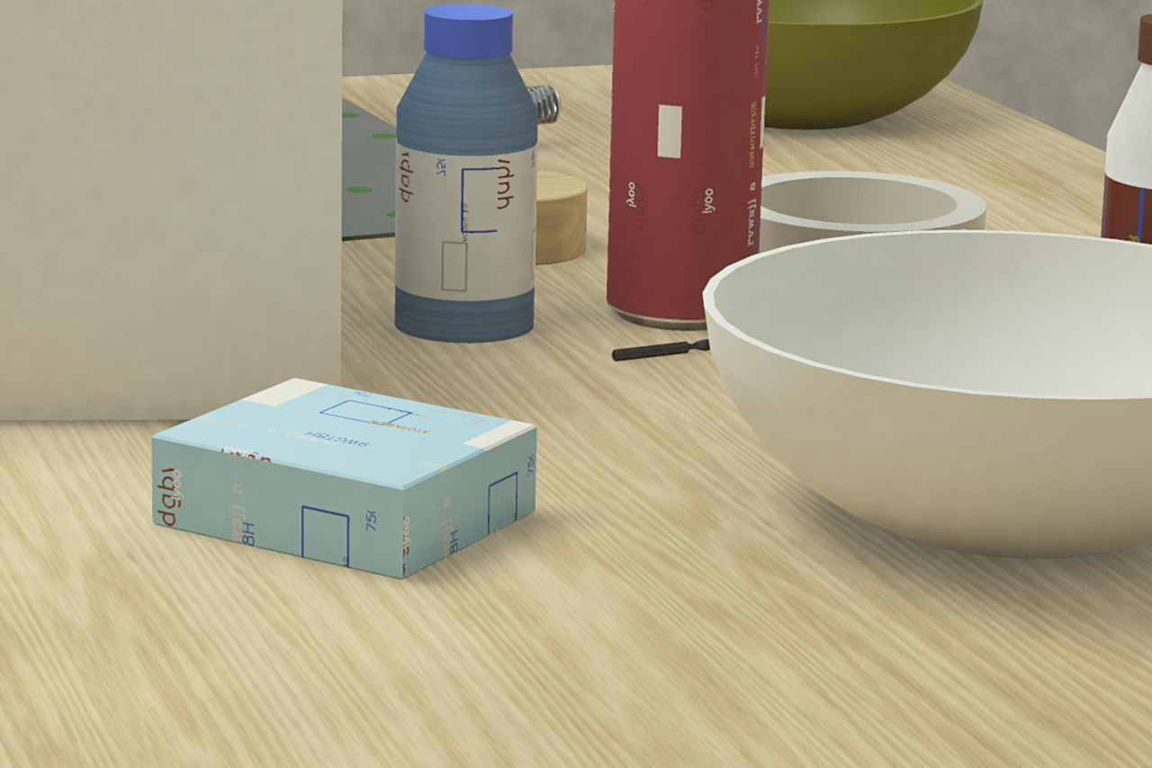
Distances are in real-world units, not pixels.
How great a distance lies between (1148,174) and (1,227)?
0.359 metres

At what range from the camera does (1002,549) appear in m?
0.969

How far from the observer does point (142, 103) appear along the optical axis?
3.476ft

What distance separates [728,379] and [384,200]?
415 mm

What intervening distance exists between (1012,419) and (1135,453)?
0.115 feet

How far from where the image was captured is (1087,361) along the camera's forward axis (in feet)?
3.552

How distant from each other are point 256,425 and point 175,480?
0.029 m

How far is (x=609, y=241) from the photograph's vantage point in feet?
3.993

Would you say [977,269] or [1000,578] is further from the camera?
[977,269]

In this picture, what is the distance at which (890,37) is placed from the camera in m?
1.481

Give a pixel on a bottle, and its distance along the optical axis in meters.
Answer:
(466, 183), 1.171 meters

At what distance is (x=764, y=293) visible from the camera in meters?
1.057

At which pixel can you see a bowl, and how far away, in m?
[955,337], 1.089 m

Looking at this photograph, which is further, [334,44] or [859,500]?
[334,44]

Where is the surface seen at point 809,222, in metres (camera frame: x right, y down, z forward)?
(0.085, -0.058, 1.264)

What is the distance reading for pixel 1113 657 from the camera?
0.911 metres

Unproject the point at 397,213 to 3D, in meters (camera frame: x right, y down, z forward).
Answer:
(-0.061, -0.058, 1.192)

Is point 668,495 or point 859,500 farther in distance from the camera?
point 668,495

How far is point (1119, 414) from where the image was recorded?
0.920 metres
